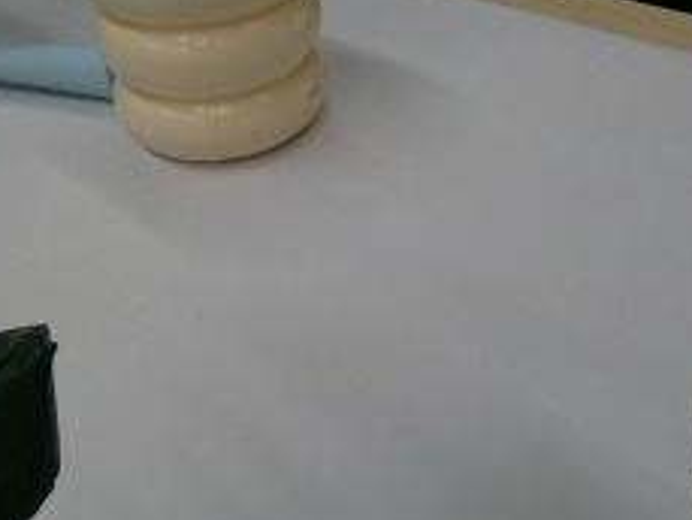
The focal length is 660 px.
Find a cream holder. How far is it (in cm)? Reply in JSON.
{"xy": [206, 1], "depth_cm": 24.9}
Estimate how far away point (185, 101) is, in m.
0.282
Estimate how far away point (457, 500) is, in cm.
18.6
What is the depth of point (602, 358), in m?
0.216
